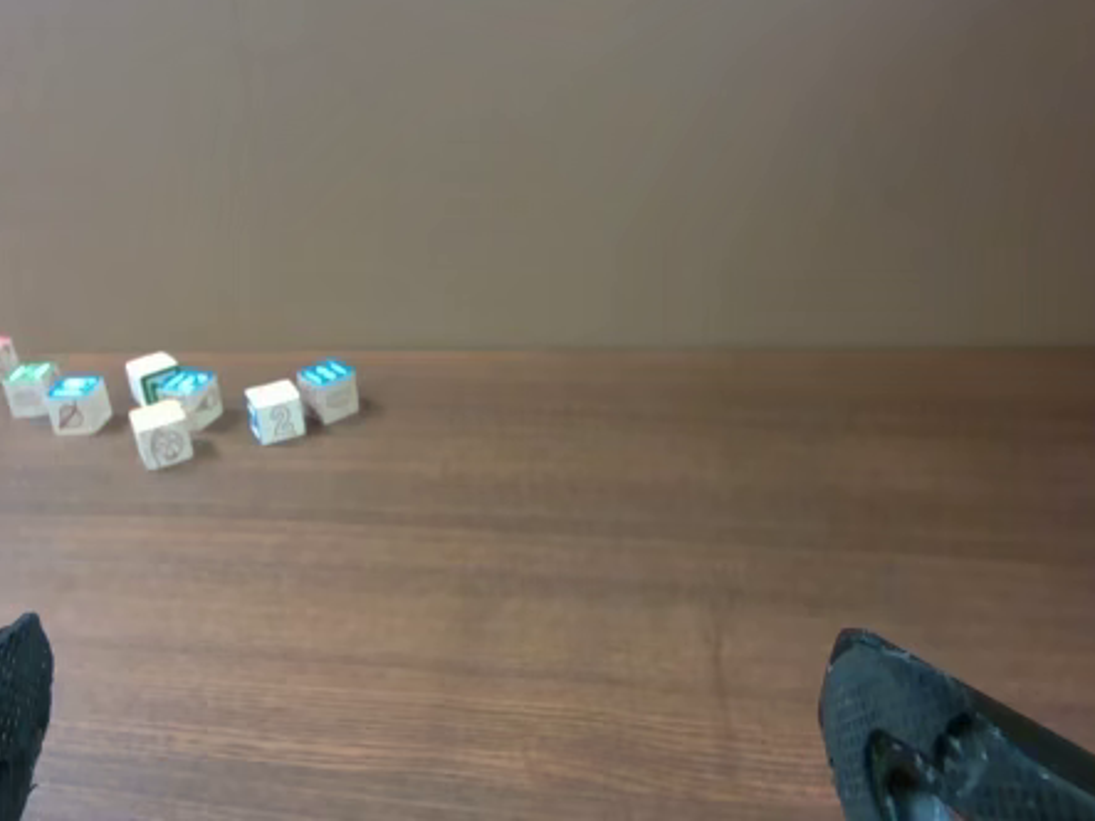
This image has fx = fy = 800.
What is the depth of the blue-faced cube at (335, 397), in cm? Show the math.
Actual size: about 4.0 cm
Edges: (318, 364), (345, 417)
Size in the image = sqrt((345 - 318)^2 + (417 - 364)^2) = 59 px
Depth = focal length * actual size / size in the image = 800 * 4.0 / 59 = 54.2 cm
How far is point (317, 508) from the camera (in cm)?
45.3
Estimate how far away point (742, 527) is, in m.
0.412
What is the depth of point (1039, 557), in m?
0.377
